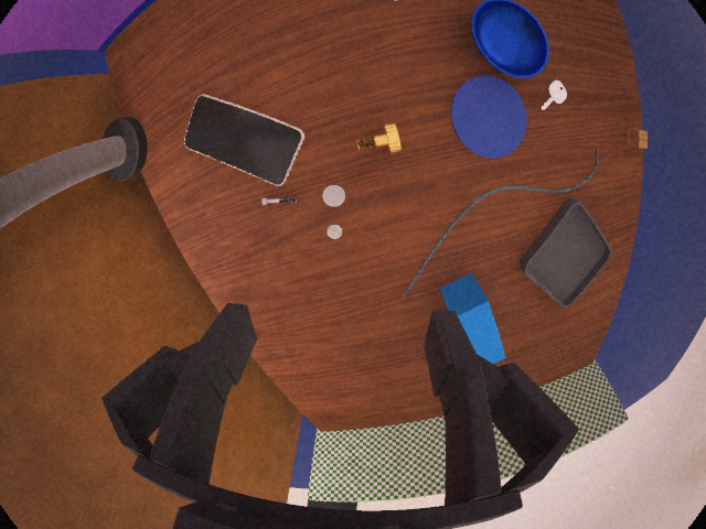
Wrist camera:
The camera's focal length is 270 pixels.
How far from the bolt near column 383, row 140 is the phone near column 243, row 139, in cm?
approx. 14.9 centimetres
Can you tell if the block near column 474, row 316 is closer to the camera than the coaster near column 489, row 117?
nope
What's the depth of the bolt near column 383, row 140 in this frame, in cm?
approx. 23.6 centimetres
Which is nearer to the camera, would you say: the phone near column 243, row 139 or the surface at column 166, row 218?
the phone near column 243, row 139
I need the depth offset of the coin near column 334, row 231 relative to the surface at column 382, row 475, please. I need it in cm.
approx. -13.9 centimetres
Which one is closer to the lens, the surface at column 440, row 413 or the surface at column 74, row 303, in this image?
the surface at column 74, row 303
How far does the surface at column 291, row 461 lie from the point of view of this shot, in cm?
approx. 53.4 centimetres
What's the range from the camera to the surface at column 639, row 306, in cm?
approx. 114.1 centimetres
